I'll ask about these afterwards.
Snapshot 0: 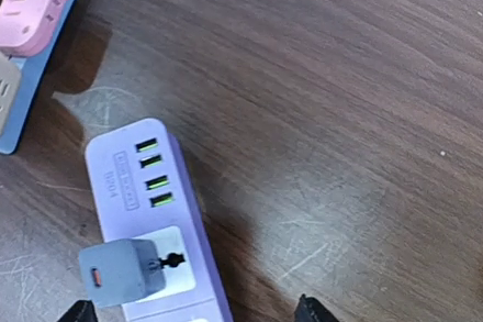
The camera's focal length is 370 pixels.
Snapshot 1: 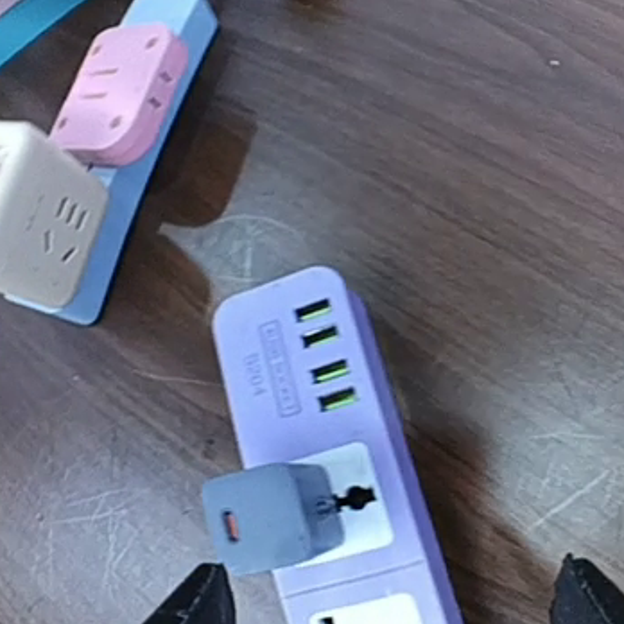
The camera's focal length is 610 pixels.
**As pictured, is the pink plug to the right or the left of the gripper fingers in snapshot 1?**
left

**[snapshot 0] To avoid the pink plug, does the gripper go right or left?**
right

